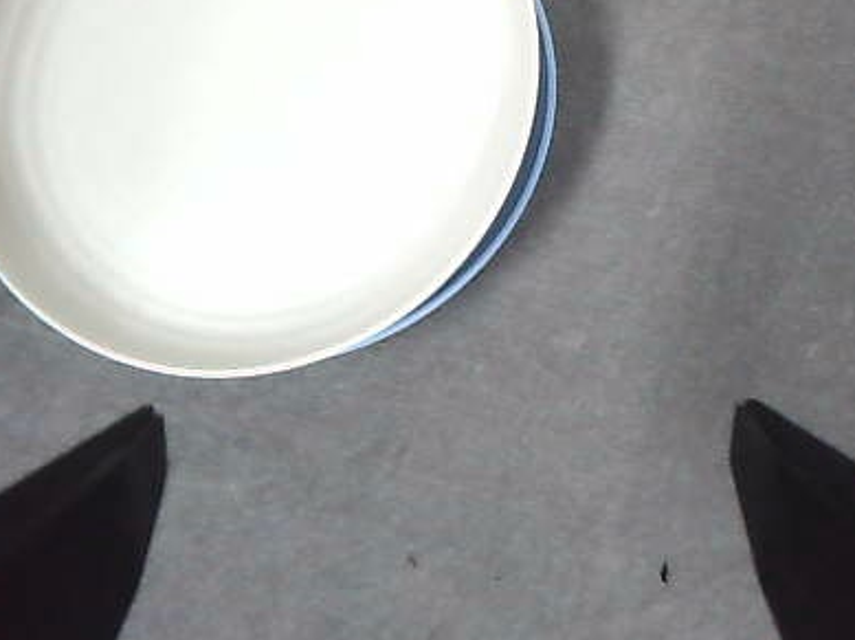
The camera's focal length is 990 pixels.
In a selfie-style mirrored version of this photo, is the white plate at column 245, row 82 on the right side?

yes

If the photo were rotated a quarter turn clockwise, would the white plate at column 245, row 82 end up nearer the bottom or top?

top

